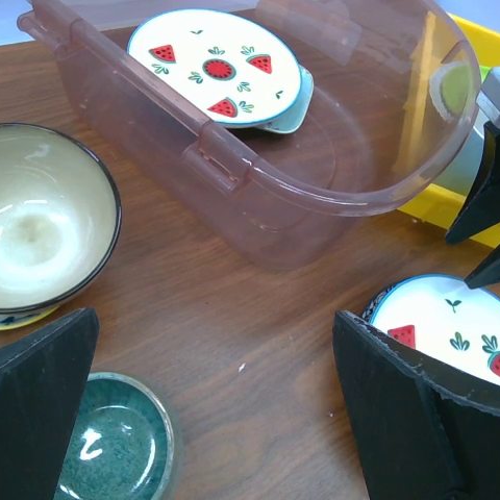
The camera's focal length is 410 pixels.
> the fingertips are the origin. camera axes are x right, y down, z forward. where is the teal mug, in centimeters?
[-8.1, 11.6, 15.0]
